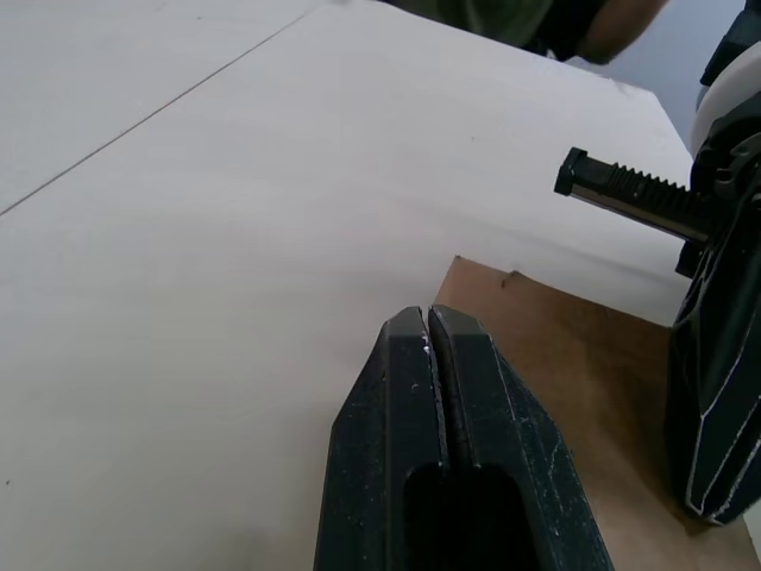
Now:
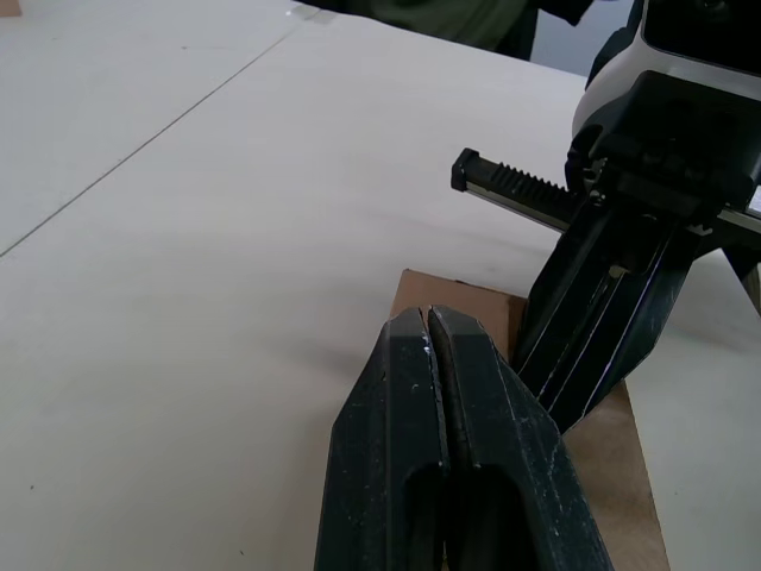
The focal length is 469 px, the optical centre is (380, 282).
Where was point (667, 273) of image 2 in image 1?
out of view
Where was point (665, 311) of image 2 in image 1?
out of view
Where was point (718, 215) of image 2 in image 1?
out of view
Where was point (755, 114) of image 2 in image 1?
out of view
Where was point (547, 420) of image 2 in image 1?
on the gripper
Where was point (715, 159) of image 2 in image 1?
out of view
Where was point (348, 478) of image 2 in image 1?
on the gripper
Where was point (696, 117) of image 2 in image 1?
out of view
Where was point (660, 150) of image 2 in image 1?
out of view
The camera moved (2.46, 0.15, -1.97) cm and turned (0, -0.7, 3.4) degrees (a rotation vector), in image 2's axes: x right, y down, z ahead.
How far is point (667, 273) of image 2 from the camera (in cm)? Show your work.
Same point in image 1: out of view, so can't triangulate
Depth ≈ 11.0 cm
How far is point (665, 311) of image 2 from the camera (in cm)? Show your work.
Same point in image 1: out of view, so can't triangulate
Depth ≈ 10.8 cm
